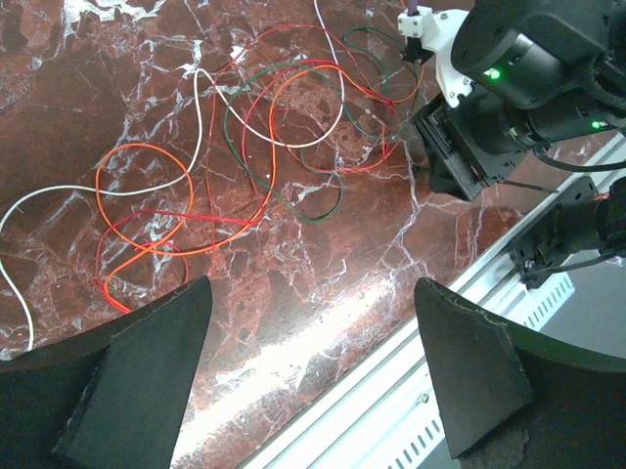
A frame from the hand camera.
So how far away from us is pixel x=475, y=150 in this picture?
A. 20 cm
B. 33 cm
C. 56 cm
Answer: B. 33 cm
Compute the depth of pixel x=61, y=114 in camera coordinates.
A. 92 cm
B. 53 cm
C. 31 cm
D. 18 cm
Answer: C. 31 cm
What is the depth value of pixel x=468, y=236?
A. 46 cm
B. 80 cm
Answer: A. 46 cm
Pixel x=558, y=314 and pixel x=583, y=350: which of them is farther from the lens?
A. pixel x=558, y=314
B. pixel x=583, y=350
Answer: A. pixel x=558, y=314
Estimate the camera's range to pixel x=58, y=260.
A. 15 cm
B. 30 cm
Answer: B. 30 cm
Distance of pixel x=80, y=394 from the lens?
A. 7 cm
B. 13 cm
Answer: A. 7 cm
